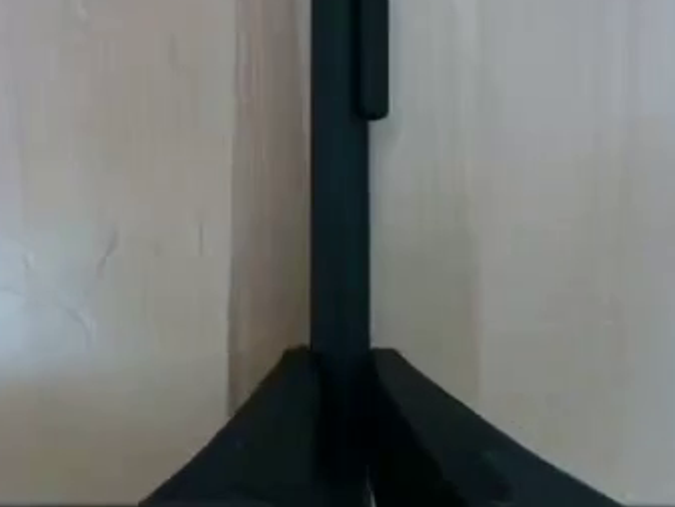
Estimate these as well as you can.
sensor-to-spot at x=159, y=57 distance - 90 mm
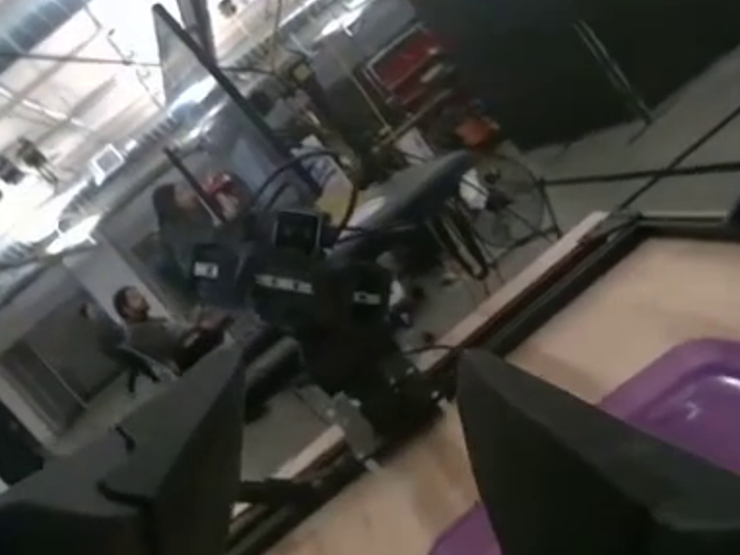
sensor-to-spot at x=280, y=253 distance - 592 mm
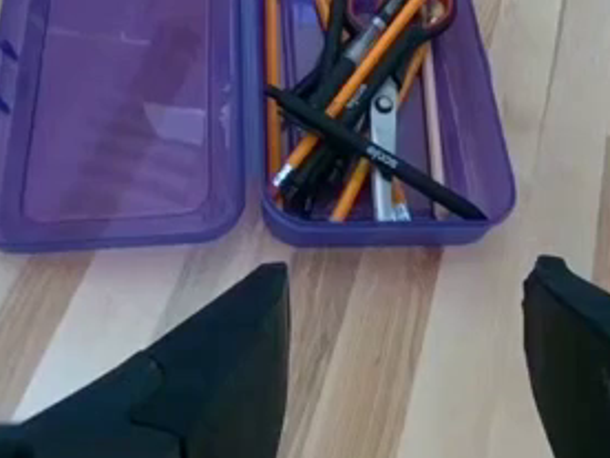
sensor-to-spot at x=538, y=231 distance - 417 mm
